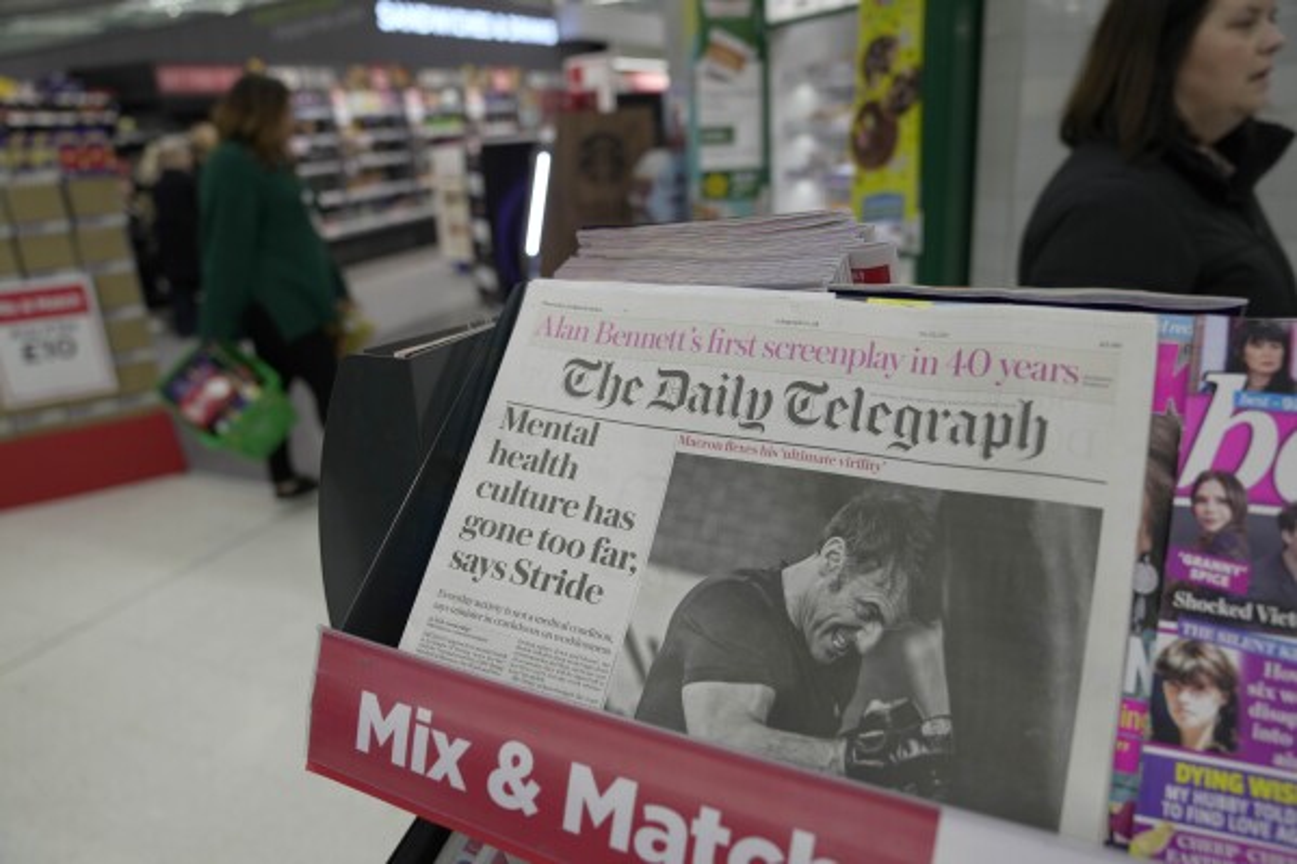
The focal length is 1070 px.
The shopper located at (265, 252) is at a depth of 3.8 metres.
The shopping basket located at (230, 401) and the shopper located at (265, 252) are 0.6 metres apart.
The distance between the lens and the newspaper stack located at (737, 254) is 1.0 metres.
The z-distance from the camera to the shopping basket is 3.8 metres.
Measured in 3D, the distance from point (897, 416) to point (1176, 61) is 1.1 metres.
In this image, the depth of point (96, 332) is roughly 4.5 metres.
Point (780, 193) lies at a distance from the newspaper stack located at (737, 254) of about 4.3 metres.
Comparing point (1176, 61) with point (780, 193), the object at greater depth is point (780, 193).
